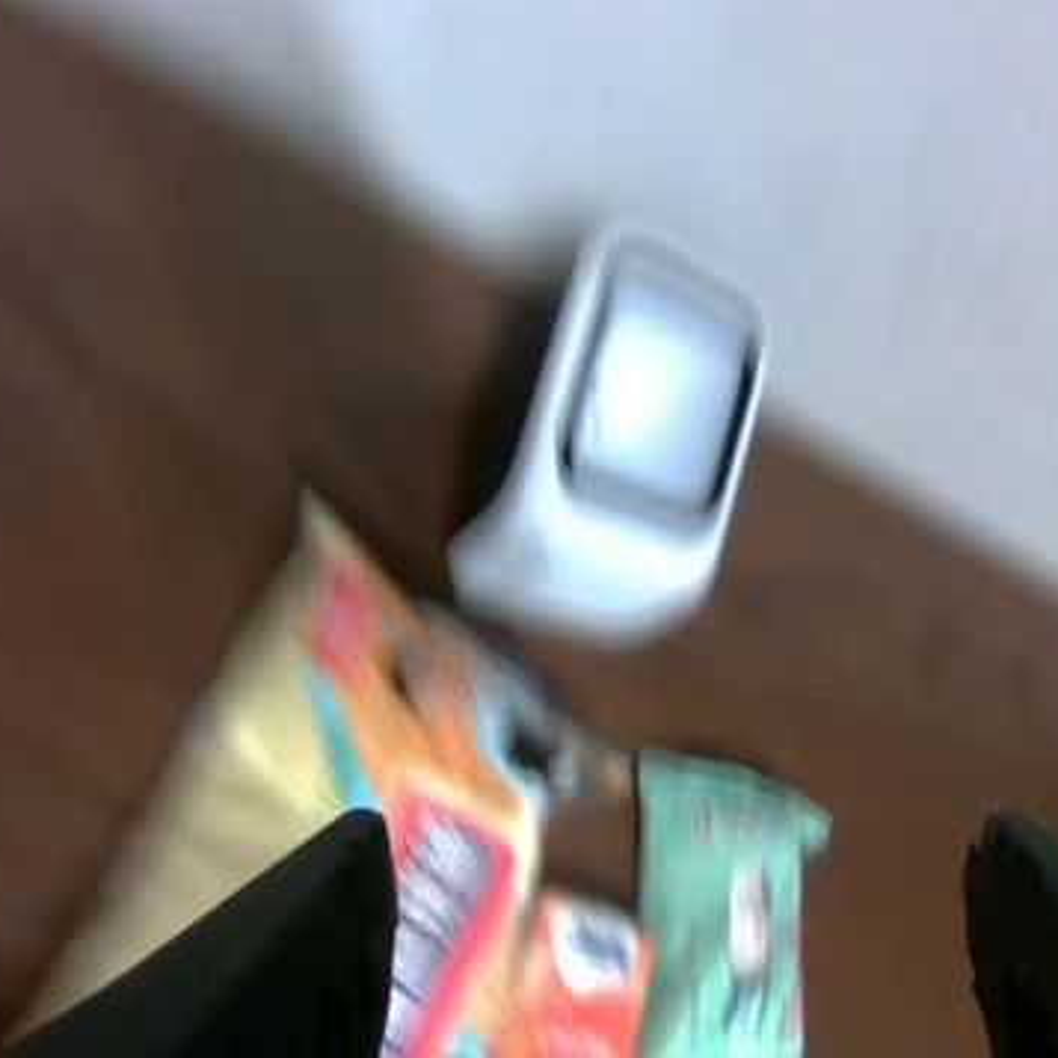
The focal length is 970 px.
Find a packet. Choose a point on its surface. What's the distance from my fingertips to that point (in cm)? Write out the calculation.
Where the fingertips would meet: pixel (664, 867), depth ~ 9.5 cm
Packet: pixel (736, 831), depth ~ 37.0 cm
Ahead = object depth - fingertip depth = 37.0 - 9.5 = 27.5 cm
Right of the fingertips ~ 2.5 cm
Down from the fingertips ~ 8.3 cm
Straight-line distance = sqrt(ahead**2 + right**2 + down**2) = sqrt(27.5**2 + 2.5**2 + 8.3**2) = 28.8 cm
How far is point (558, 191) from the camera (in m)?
0.382
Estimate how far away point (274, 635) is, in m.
0.285
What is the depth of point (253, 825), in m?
0.269
